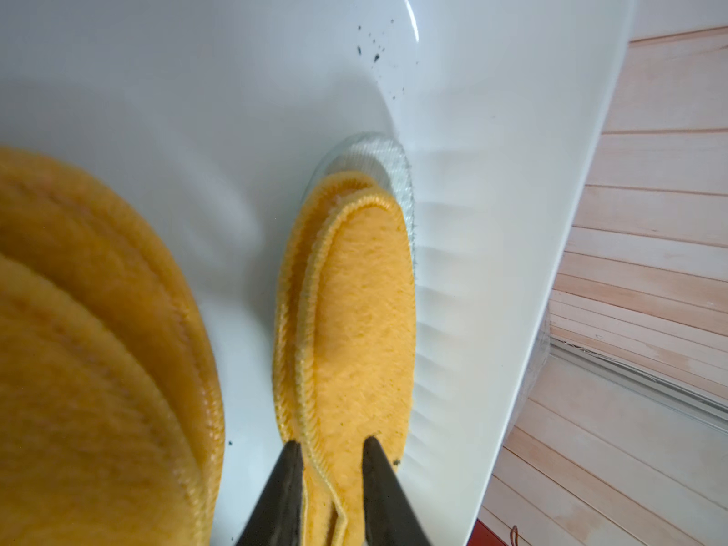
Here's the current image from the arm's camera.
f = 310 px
What is the distance between the camera and the spot at 468,458 in cm? Leave out the unit.
Answer: 19
Guess how far the spot at 366,62 is from the lens. Measure in cm. Leave out the unit.
Answer: 11
Which of the spot at 248,475 and the spot at 660,226 is at the greater distance from the camera?
Answer: spot at 660,226
The spot at 270,266 is how far from the camera in cm? Leave out the unit.
Answer: 11
Measure the straight-line distance from the spot at 366,62 to the spot at 468,458. Measure in cm. Leave out the unit.
Answer: 21
Please tell me the depth of the spot at 426,31 as seen from the camera. Measure in cm. Leave out the unit.
Answer: 13
Let me know the depth of the spot at 341,146. Measure in cm. Leave out the unit.
Answer: 12
how far the spot at 660,226 from the spot at 426,31
Measure in cm. Leave out the unit.
Answer: 36
